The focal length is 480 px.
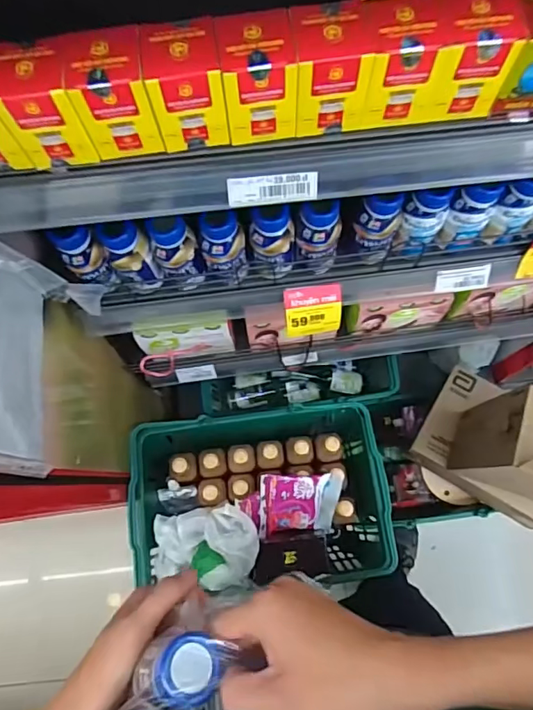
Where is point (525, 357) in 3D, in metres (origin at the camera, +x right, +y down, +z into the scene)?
(0.678, 0.007, 1.263)

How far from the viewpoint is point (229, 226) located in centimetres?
55.7

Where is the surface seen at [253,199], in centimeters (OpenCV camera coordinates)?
(-1.2, -13.9, 42.9)

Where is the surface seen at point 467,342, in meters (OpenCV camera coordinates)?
(0.529, -0.033, 1.268)

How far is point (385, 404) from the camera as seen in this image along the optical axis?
132.9 centimetres

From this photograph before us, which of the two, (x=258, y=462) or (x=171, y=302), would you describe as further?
(x=258, y=462)

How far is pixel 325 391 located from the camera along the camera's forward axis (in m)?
1.292

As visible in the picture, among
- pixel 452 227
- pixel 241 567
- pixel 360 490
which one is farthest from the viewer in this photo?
pixel 360 490

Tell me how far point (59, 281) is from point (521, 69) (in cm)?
44.7

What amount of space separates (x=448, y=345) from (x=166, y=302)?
2.832ft

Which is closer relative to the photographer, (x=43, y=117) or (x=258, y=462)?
(x=43, y=117)

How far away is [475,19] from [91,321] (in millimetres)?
613

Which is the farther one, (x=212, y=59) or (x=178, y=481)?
(x=178, y=481)

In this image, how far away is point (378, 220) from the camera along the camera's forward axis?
58.3 cm

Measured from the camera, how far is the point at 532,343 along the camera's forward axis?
1.210 meters

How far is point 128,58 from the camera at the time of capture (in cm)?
33.8

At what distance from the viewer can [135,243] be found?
0.576m

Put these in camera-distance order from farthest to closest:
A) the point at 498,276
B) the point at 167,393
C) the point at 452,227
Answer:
the point at 167,393, the point at 498,276, the point at 452,227

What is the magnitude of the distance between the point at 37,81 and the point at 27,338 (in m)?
0.301

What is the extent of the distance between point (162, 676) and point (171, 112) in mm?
395

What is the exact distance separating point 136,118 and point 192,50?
0.065 m

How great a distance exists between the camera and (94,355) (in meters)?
0.760

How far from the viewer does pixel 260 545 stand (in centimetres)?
89.8
